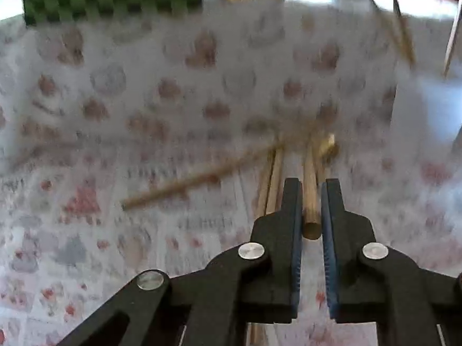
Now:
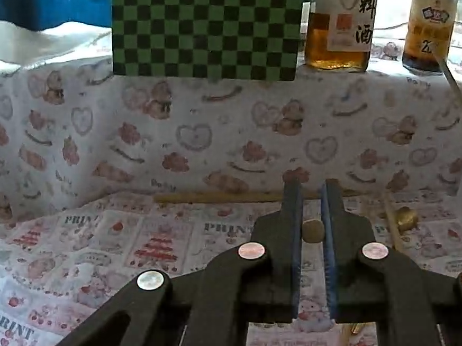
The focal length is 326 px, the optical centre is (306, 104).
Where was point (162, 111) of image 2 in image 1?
[75, 59]
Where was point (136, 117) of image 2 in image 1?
[52, 68]
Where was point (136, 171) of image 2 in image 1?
[60, 125]
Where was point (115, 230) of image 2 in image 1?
[44, 188]
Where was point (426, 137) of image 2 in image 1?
[352, 64]
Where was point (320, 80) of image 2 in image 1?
[232, 8]
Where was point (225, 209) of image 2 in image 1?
[148, 153]
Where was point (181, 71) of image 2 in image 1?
[88, 14]
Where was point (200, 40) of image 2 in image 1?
out of view
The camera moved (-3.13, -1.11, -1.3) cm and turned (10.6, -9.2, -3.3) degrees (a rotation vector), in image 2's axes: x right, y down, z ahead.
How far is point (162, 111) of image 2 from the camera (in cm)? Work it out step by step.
In image 1: (75, 59)
Lens distortion: too large to triangulate
Depth ≈ 29.8 cm
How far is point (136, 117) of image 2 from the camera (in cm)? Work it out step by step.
In image 1: (52, 68)
Lens distortion: too large to triangulate
Depth ≈ 29.5 cm
